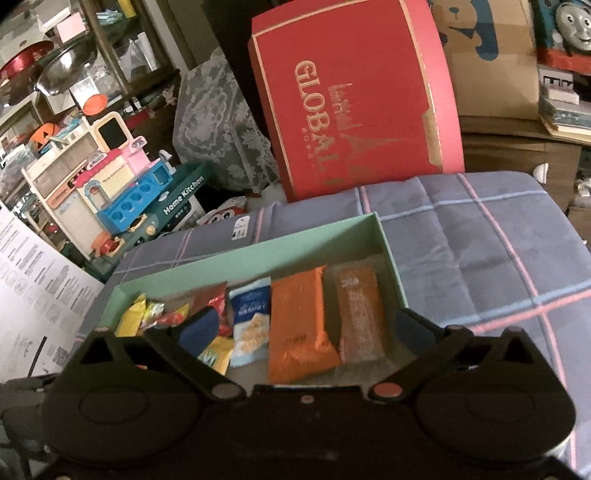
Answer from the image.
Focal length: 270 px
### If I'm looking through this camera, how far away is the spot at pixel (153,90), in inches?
39 inches.

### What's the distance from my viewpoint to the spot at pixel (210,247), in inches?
17 inches.

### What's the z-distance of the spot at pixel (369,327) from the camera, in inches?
8 inches.

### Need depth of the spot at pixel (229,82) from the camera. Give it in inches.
32 inches.

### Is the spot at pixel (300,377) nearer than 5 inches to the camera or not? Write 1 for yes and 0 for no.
0

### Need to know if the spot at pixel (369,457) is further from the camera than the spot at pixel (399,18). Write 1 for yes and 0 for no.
0

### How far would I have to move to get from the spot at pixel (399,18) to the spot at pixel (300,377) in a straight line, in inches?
20 inches.

